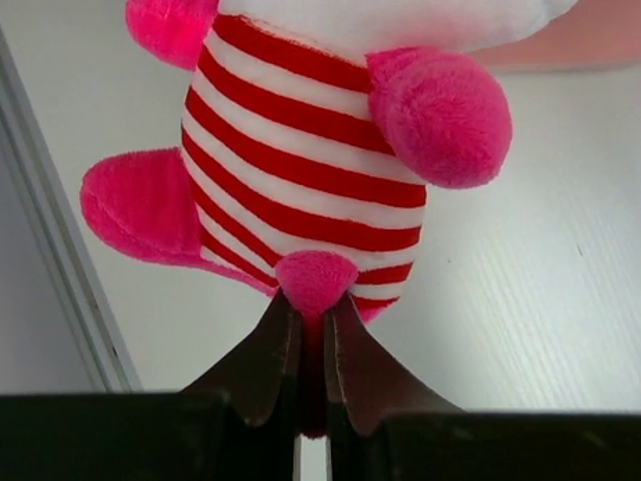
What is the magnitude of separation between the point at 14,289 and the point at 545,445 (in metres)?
0.50

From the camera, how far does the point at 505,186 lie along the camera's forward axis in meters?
0.37

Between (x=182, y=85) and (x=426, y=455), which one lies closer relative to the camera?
(x=426, y=455)

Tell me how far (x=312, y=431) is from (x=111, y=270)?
379mm

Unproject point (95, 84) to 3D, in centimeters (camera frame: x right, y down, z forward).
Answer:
(-18.7, -13.0, 44.4)

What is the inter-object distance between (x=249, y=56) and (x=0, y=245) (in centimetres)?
42.8

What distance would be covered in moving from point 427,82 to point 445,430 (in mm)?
88

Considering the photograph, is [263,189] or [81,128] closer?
[263,189]

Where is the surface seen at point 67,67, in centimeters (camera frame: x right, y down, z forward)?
(-21.4, -14.6, 45.0)

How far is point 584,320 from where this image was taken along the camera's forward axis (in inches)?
14.37

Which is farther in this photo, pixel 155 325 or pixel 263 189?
pixel 155 325

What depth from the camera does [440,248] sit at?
0.39 metres

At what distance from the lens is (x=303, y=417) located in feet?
0.30

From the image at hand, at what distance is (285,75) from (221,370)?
0.07 metres

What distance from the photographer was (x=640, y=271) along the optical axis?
1.167ft

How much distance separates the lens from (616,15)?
331 millimetres

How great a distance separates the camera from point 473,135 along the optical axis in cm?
10.6

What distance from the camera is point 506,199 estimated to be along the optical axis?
37.3cm

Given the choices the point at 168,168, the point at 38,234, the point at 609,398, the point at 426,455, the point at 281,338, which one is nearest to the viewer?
the point at 426,455

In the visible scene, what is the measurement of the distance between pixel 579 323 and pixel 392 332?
12.5cm

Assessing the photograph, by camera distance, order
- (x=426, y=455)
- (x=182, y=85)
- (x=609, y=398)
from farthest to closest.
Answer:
(x=182, y=85) > (x=609, y=398) > (x=426, y=455)

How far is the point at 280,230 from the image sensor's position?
0.13m

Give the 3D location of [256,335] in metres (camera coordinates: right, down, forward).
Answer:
(-0.012, 0.018, 0.106)
